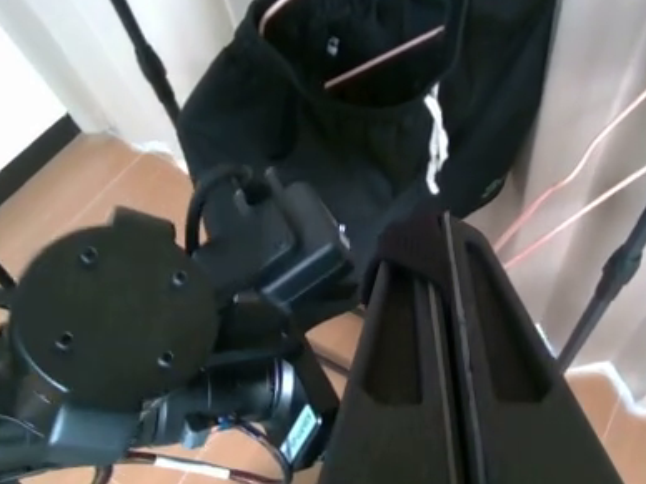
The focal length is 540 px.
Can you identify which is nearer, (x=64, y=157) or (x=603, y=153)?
(x=603, y=153)

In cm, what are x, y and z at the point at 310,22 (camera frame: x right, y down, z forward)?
(-0.9, -21.4, 54.2)

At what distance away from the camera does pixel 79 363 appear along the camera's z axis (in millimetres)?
188

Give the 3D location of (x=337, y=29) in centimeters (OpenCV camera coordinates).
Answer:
(1.8, -22.0, 57.2)

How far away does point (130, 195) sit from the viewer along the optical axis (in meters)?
1.94

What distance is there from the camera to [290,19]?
52.2cm

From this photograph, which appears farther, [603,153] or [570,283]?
[570,283]

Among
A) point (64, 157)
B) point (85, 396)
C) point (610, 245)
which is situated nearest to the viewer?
point (85, 396)

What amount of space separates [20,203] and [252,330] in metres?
1.95

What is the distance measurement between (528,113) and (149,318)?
67.1 centimetres

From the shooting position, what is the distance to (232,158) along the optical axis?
572 millimetres

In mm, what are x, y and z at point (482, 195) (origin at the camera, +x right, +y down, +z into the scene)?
(258, -74, 846)

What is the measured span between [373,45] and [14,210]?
1718 millimetres

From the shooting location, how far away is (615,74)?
26.44 inches

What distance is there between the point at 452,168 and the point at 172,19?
0.78 m

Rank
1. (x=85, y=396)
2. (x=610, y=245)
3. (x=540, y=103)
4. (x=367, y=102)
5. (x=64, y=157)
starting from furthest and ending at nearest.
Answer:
(x=64, y=157), (x=610, y=245), (x=540, y=103), (x=367, y=102), (x=85, y=396)

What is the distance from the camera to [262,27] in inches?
19.94

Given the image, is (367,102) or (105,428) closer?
(105,428)

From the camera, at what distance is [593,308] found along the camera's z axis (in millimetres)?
648

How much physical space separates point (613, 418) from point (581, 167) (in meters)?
0.76

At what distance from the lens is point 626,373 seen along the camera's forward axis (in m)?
1.22

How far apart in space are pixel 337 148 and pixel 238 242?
339mm

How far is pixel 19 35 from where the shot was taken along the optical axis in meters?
1.86
